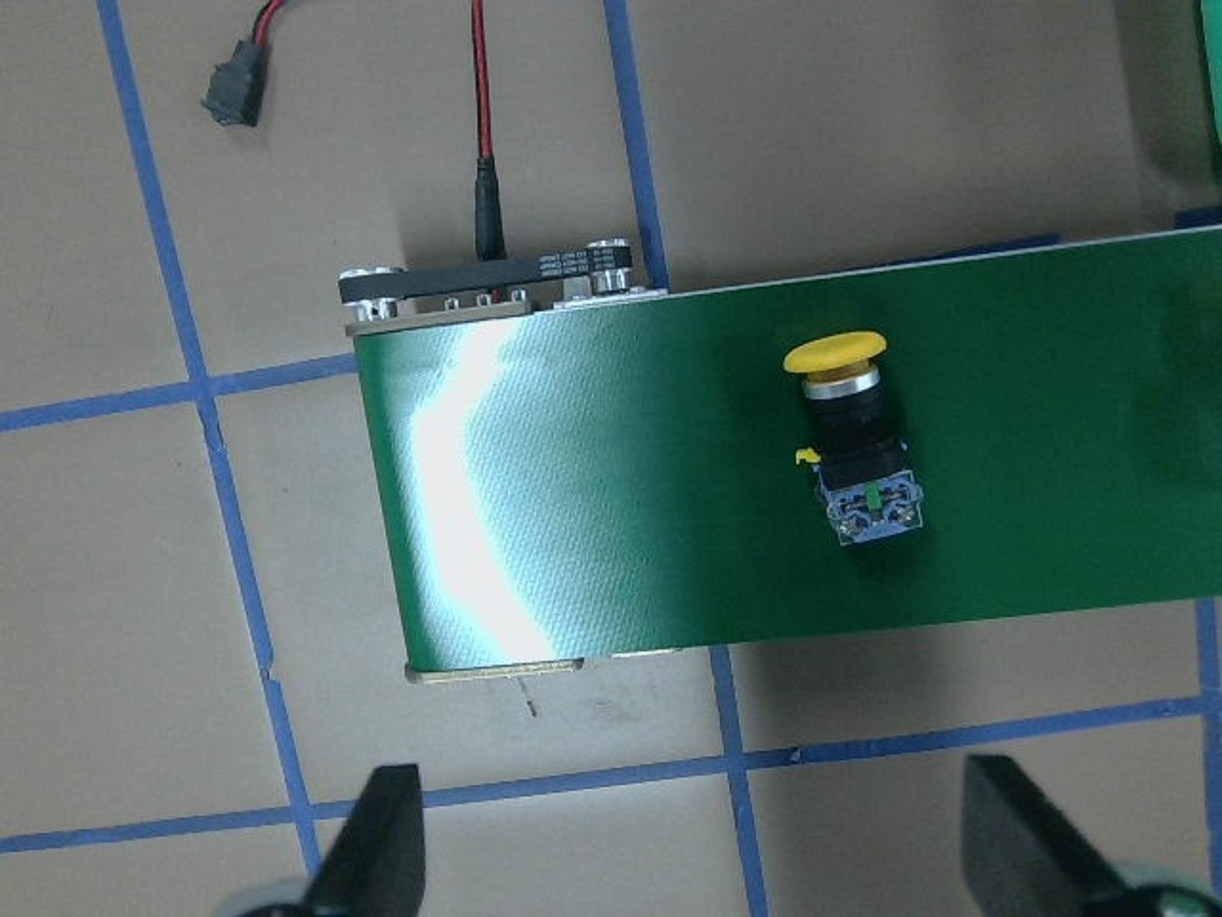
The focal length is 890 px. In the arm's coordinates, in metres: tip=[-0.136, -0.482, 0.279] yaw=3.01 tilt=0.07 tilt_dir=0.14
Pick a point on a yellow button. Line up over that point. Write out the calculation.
Yellow button: pixel (825, 354)
Where the gripper would land: (682, 530)
Error right in the picture ~ 0.057 m
Error up in the picture ~ 0.073 m
Picture right, in the arm's axes = (cos(yaw), sin(yaw)) = (cos(3.01), sin(3.01)) = (-0.991, 0.131)
Picture up, in the arm's axes = (-sin(yaw), cos(yaw)) = (-0.131, -0.991)
Move = error right * picture right + error up * picture up = 0.057 * (-0.991, 0.131) + 0.073 * (-0.131, -0.991) = (-0.066, -0.065) m
Goal = tip + move = (-0.136, -0.482) + (-0.066, -0.065) = (-0.202, -0.547) m
Distance to move = sqrt((-0.066)**2 + (-0.065)**2) = 0.093 m
Lined up to begin with (within 0.02 m)? 0.093 >= 0.02, so no
